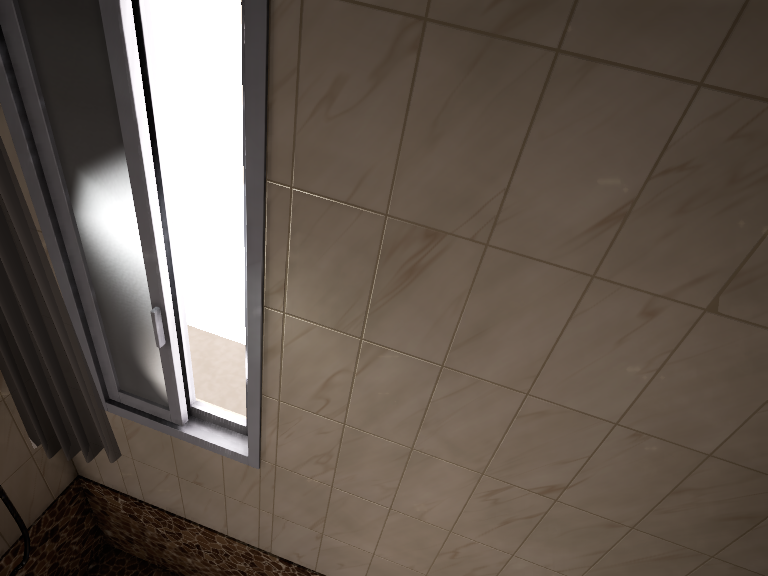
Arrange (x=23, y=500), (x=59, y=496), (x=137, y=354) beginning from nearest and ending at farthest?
1. (x=137, y=354)
2. (x=23, y=500)
3. (x=59, y=496)

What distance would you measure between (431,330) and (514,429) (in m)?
0.250

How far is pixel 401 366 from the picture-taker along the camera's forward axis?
79.5cm

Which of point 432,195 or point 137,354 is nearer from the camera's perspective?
point 432,195

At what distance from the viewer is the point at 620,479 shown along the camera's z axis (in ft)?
2.613

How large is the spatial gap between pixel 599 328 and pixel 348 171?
0.420m

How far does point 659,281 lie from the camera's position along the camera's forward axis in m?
0.583

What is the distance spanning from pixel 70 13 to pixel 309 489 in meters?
1.035

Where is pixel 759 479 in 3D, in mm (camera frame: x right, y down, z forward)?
(594, 303, 712)

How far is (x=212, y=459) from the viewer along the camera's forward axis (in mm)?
1164

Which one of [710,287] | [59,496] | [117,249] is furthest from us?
[59,496]

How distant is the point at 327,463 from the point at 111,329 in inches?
22.41

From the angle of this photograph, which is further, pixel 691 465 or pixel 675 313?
pixel 691 465

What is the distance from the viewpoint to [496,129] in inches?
21.16

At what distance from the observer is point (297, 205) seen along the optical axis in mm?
673

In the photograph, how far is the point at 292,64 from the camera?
56.2 cm

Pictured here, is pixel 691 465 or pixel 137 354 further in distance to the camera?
pixel 137 354

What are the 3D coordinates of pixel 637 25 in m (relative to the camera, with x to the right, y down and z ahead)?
(0.253, -0.262, 0.448)

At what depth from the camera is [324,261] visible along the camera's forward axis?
71.6 centimetres

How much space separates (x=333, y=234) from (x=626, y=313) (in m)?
0.432

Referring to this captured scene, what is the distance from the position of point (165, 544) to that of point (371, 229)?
60.12 inches

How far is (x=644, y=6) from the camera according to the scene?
0.439 metres

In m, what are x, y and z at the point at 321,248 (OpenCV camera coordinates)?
(-0.098, -0.062, 0.704)
